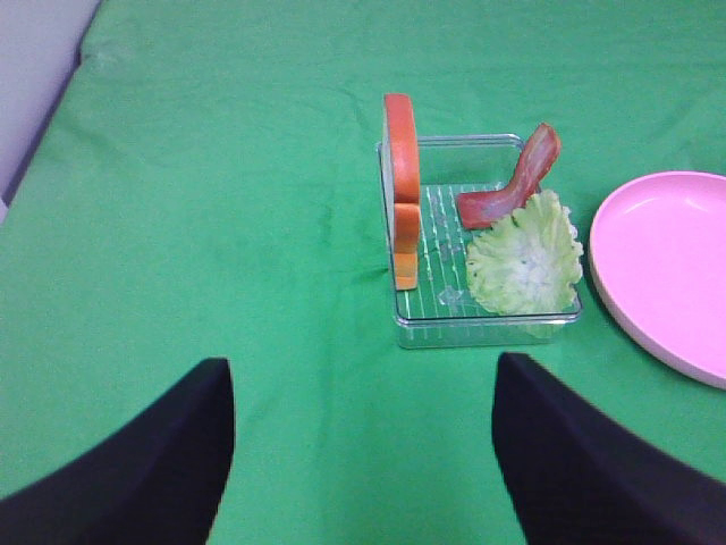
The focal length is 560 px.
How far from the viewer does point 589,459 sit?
7.8cm

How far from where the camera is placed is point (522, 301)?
0.447 metres

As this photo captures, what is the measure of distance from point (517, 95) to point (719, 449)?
396mm

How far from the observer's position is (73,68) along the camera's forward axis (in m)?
0.651

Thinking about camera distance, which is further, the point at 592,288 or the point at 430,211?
the point at 430,211

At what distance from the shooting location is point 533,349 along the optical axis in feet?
1.417

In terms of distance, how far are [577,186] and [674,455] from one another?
0.830ft

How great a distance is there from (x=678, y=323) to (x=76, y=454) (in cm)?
44.9

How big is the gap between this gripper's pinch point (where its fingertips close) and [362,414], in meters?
0.289

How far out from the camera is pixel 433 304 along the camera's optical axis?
1.483 feet

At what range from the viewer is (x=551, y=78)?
647mm

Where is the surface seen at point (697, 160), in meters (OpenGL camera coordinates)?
(0.338, 0.087, -0.568)

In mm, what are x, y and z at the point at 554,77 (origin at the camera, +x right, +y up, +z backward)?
(223, 195, -649)

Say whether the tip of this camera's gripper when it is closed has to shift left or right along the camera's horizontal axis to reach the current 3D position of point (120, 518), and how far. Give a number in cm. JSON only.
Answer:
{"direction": "left", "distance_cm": 2.8}

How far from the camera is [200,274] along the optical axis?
1.528 feet

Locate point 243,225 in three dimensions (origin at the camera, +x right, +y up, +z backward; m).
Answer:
(-0.105, 0.020, -0.500)

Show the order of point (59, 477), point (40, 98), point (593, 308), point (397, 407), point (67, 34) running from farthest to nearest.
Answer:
1. point (67, 34)
2. point (40, 98)
3. point (593, 308)
4. point (397, 407)
5. point (59, 477)

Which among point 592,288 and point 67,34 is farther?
point 67,34

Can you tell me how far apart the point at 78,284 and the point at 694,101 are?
0.652 m

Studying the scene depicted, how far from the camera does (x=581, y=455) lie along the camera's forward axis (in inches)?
3.16

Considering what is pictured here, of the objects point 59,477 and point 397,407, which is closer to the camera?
point 59,477

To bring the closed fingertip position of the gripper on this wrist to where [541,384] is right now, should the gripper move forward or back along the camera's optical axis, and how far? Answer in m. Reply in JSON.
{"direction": "back", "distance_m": 0.019}

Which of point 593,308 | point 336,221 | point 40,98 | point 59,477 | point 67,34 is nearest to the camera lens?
point 59,477

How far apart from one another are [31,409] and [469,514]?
11.99 inches

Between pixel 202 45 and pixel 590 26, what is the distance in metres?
0.484

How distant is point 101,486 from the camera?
72 mm

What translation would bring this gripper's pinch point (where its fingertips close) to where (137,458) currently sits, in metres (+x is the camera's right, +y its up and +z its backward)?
(-0.031, 0.002, 0.042)
